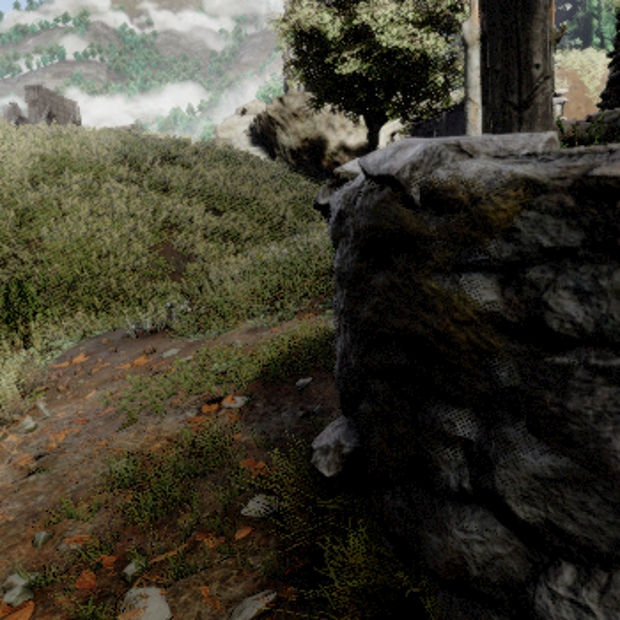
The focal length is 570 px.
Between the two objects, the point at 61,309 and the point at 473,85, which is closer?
the point at 61,309

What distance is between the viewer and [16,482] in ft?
8.02

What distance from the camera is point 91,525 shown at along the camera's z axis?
6.39 ft

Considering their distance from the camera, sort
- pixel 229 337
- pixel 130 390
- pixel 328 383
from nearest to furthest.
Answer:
pixel 328 383 < pixel 130 390 < pixel 229 337

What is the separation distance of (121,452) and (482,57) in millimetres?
2241

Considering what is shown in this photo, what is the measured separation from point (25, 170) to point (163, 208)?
1.68 meters

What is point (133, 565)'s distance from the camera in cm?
163

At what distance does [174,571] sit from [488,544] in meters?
0.97

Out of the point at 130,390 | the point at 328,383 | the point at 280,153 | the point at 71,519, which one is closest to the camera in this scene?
the point at 71,519

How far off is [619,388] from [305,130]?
25.5 metres

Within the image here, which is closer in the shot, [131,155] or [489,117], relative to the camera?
[489,117]

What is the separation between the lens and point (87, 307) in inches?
229

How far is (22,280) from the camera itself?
20.4ft

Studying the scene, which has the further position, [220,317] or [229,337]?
[220,317]

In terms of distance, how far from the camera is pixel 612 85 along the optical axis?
11.0 metres

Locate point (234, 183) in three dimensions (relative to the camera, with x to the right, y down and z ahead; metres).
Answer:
(-1.22, -2.13, 9.43)

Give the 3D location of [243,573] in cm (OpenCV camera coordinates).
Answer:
(-16, 67, 152)

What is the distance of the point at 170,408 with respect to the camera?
2774 mm

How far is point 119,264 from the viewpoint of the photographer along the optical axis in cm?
602

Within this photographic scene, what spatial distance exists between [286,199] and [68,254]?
447 centimetres

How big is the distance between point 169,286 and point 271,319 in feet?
7.26

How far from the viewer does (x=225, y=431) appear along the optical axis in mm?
2359

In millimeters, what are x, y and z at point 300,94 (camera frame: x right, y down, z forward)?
(-351, -9370, 24175)
